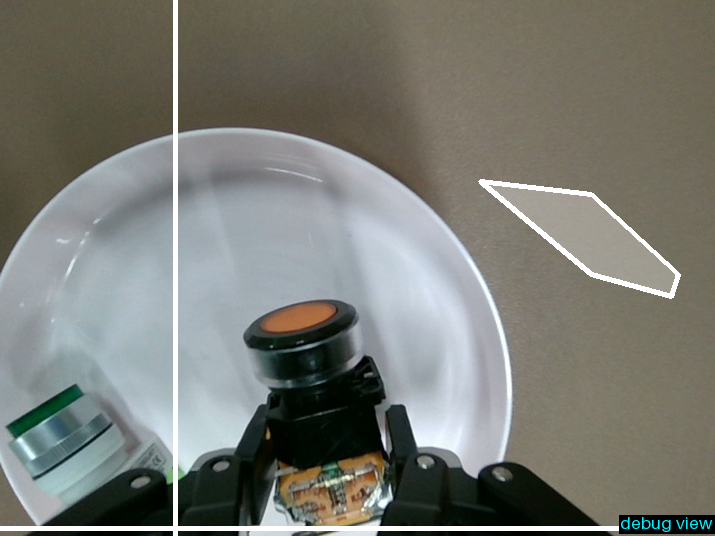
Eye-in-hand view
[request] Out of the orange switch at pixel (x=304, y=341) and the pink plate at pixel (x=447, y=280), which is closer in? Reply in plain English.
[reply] Pretty sure it's the orange switch.
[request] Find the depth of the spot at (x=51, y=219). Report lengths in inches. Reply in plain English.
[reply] It's about 5.6 in away.
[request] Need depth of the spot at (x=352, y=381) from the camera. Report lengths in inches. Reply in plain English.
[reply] 5.2 in, roughly.
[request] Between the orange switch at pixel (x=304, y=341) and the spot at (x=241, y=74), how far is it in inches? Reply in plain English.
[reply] They're about 3.8 in apart.
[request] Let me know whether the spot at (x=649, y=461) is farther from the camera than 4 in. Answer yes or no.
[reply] yes
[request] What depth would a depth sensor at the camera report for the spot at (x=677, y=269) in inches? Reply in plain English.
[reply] That's 6.2 in.
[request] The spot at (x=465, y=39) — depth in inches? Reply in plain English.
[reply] The spot at (x=465, y=39) sits about 5.8 in away.
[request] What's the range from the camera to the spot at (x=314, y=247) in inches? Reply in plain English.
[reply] It's about 6.1 in away.
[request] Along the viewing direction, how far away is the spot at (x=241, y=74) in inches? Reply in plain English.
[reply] About 5.9 in.
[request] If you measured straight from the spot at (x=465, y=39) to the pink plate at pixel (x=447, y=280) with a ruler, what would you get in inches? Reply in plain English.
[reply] ~3.3 in
